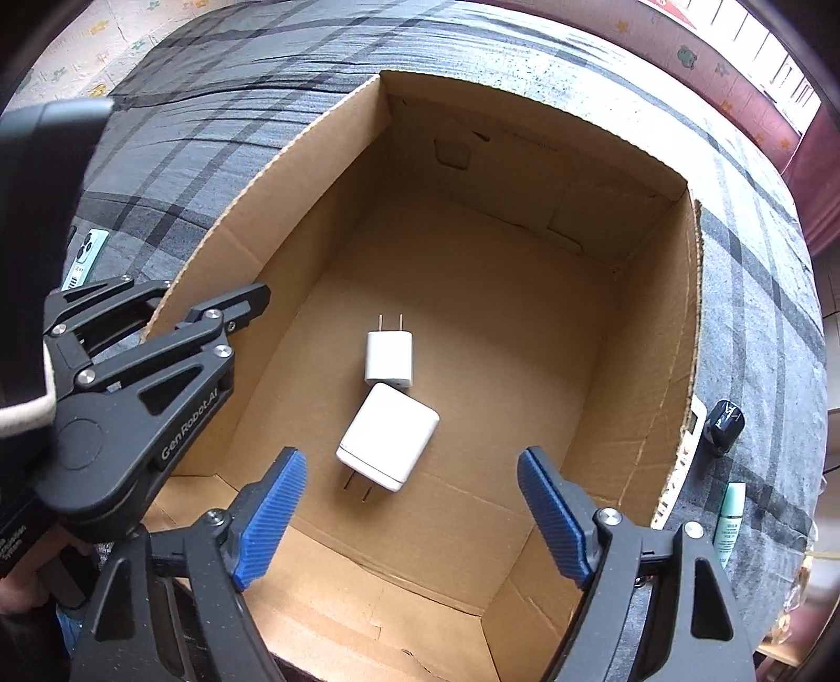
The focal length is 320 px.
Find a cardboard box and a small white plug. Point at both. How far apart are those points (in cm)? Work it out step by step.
Cardboard box: pixel (535, 249), depth ≈ 22.8 cm
Small white plug: pixel (389, 358), depth ≈ 18.6 cm
Difference in the image plane ≈ 13.8 cm
Depth difference = 22.8 - 18.6 = 4.2 cm
Distance = √(difference in the image plane² + depth difference²) = √(13.8² + 4.2²) = 14.4 cm
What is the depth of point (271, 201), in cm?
13.7
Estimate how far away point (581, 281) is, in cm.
22.0
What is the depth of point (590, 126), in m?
0.129
